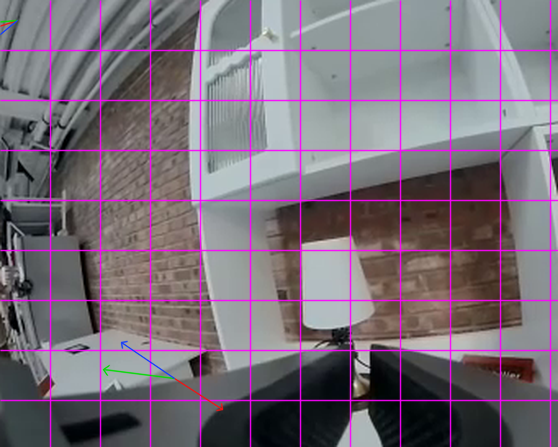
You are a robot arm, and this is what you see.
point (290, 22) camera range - 51.2 centimetres.
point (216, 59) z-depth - 60.7 centimetres.
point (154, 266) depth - 137.2 centimetres.
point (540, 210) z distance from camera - 25.5 centimetres.
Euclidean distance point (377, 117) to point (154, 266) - 131.8 centimetres.
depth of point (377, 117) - 61.2 centimetres.
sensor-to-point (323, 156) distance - 55.5 centimetres.
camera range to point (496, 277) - 47.9 centimetres.
